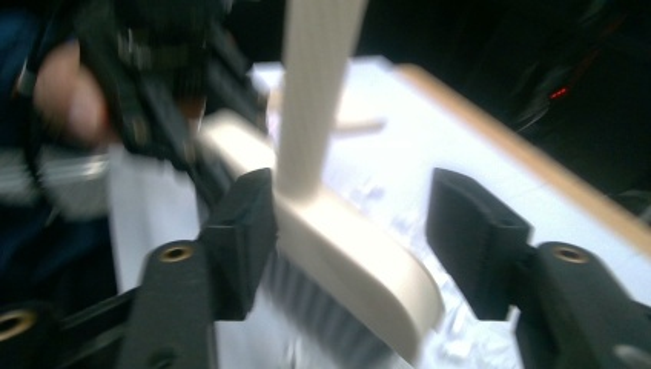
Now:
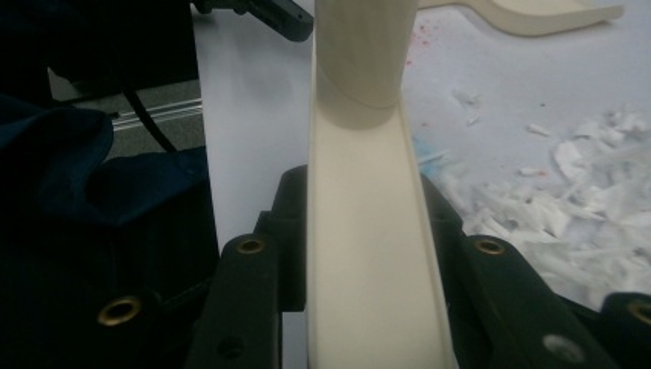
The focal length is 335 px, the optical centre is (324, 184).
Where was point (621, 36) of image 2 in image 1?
[386, 135]
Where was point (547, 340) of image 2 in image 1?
on the gripper
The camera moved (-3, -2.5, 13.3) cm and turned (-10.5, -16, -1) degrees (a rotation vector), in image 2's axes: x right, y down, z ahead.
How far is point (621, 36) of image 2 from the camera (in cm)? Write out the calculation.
In image 1: (386, 135)
Lens distortion: small
With the camera's turn undone = (386, 135) rotated by (10.5, 16, 1) degrees = (499, 63)
Shift in x = 499 - 621 = -122 px
Pixels from centre = 499 - 324 = 175 px
Depth = (focal length * move right - pixels from centre * move ahead) / shift = (335 * (-3) - 175 * 13.3) / (-122) = (-1005 - 2327.5) / (-122) = -3332.5 / (-122) = 27.3 cm
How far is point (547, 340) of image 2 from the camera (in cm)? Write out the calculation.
In image 1: it moves with the camera, so can't triangulate
Estimated depth: about 4.9 cm
